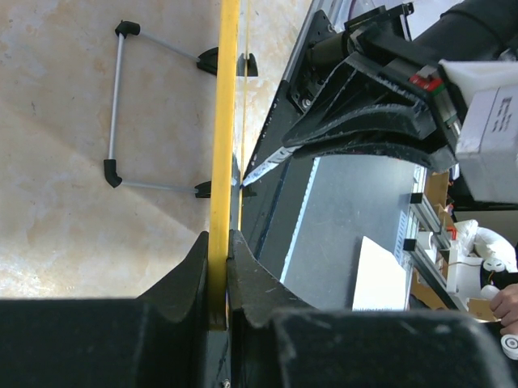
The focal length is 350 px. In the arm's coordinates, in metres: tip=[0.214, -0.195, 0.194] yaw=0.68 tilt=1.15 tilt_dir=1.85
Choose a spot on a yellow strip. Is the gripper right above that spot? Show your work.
Yellow strip: pixel (222, 165)
Where the gripper would land: (72, 238)
Error right in the picture ≈ -0.023 m, ignoring height (the point only appears right of the landing spot because of the viewpoint)
Error up in the picture ≈ 0.024 m
Picture right, in the arm's axes = (cos(yaw), sin(yaw)) = (cos(0.68), sin(0.68)) = (0.778, 0.629)
Picture up, in the arm's axes = (-sin(yaw), cos(yaw)) = (-0.629, 0.778)
Move = error right · picture right + error up · picture up = -0.023 · (0.778, 0.629) + 0.024 · (-0.629, 0.778) = (-0.033, 0.004) m
Target = tip + move = (0.214, -0.195) + (-0.033, 0.004) = (0.181, -0.191) m
Distance to move = √((-0.033)² + 0.004²) = 0.033 m
Lined up (within 0.02 m)? 0.033 ≥ 0.02, so no
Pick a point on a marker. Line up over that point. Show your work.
Marker: pixel (278, 157)
Where the gripper would land: (72, 238)
Error right in the picture ≈ 0.133 m
Error up in the picture ≈ 0.070 m
Picture right, in the arm's axes = (cos(yaw), sin(yaw)) = (cos(0.68), sin(0.68)) = (0.778, 0.629)
Picture up, in the arm's axes = (-sin(yaw), cos(yaw)) = (-0.629, 0.778)
Move = error right · picture right + error up · picture up = 0.133 · (0.778, 0.629) + 0.070 · (-0.629, 0.778) = (0.059, 0.138) m
Target = tip + move = (0.214, -0.195) + (0.059, 0.138) = (0.273, -0.057) m
Distance to move = √(0.059² + 0.138²) = 0.150 m
Lined up already (within 0.02 m)? 0.150 ≥ 0.02, so no
